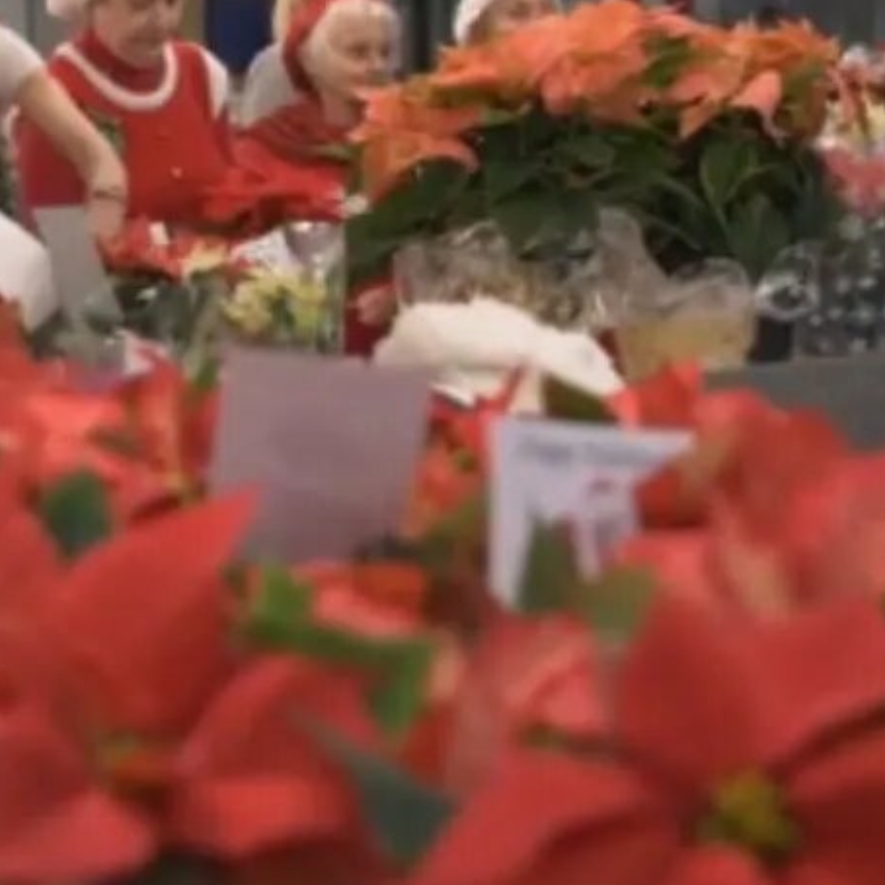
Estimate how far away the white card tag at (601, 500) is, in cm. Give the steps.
Edge pixels: (489, 444), (691, 444)
True size ~ 6.7 cm
Size in pixels = 691 - 489 = 202 px
Focal length ~ 2470 px
Distance = focal length * true size / size in pixels = 2470 * 6.7 / 202 = 81.9 cm
